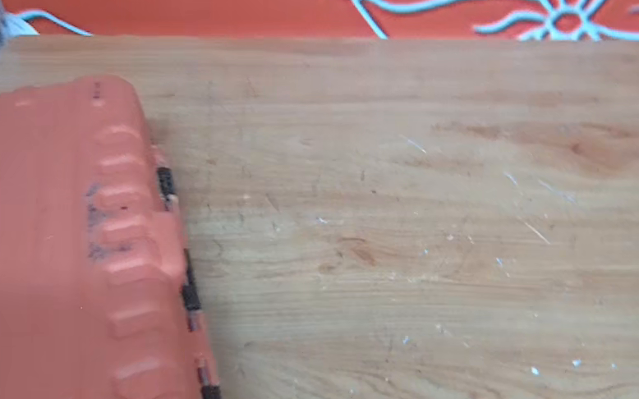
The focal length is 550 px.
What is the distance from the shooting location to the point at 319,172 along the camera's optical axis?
32.4 centimetres

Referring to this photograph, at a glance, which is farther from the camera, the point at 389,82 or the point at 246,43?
the point at 246,43

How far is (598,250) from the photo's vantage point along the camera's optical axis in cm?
26.5

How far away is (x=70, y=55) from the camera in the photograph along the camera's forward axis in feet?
1.504

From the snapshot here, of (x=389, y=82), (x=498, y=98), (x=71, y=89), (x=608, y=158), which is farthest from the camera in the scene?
(x=389, y=82)

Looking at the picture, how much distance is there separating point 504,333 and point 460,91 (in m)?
0.207

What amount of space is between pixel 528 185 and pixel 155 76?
0.911ft

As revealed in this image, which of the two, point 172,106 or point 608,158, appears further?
point 172,106

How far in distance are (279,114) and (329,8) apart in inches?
5.11

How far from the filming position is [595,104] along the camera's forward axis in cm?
37.0

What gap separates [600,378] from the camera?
0.210 metres

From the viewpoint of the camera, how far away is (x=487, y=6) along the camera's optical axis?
45.4 cm

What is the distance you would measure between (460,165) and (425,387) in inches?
5.83

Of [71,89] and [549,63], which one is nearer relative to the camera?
[71,89]

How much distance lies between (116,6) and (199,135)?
6.98 inches

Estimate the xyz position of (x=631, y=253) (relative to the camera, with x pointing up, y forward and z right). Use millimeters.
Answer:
(-25, 262, 154)

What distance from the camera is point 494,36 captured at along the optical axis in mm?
467

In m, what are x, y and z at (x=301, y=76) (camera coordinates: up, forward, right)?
(0.085, 0.419, -0.011)

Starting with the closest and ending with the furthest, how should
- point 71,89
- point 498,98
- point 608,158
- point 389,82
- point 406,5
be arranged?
point 71,89 < point 608,158 < point 498,98 < point 389,82 < point 406,5

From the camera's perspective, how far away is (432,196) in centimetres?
30.3

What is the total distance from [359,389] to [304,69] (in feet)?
0.888

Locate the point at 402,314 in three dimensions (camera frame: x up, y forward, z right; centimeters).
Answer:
(-4.8, 24.1, 3.8)

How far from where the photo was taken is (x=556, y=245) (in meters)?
0.269
